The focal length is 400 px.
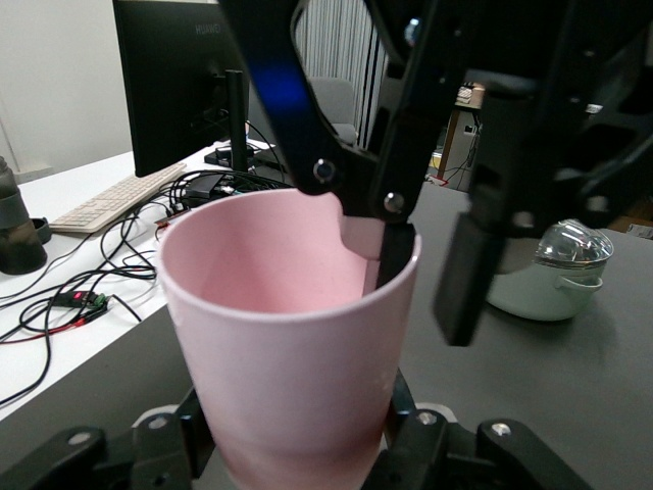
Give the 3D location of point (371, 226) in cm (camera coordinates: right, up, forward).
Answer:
(1.3, 0.7, 12.5)

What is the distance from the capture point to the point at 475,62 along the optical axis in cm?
10.2

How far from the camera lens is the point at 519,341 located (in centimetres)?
68.3

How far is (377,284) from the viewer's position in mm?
130

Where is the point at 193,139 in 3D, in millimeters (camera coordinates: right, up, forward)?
(-322, 259, 930)

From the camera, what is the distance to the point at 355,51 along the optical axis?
2254 mm

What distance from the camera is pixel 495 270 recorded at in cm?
13.3

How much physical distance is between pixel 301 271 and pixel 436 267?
756 millimetres

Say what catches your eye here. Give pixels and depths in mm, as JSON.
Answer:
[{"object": "pink cup", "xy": [291, 336], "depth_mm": 77}]

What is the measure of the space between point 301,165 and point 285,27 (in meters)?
0.034

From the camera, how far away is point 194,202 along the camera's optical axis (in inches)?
38.20

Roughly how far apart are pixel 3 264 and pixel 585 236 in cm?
107.2

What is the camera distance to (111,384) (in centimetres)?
55.2

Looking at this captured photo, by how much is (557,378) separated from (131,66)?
0.895m

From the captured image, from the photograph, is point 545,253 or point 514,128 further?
point 545,253

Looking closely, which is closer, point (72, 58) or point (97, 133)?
point (72, 58)

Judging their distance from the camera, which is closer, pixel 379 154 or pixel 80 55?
pixel 379 154

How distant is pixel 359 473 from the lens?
4.65 inches
